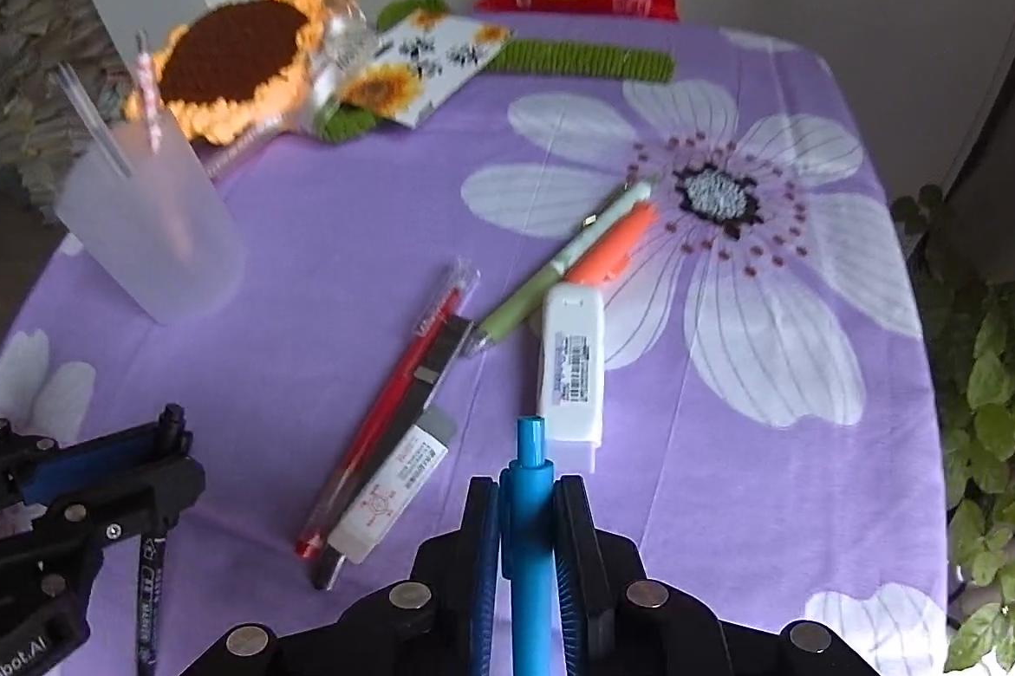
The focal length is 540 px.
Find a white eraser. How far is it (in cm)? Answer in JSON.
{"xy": [573, 311], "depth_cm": 21.0}
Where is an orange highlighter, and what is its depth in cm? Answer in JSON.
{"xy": [602, 264], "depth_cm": 23.2}
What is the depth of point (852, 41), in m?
0.49
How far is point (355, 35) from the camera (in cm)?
28.4
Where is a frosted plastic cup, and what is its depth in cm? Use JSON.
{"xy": [159, 229], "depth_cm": 20.1}
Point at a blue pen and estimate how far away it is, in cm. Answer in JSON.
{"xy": [530, 573], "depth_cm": 11.4}
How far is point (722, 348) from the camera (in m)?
0.22
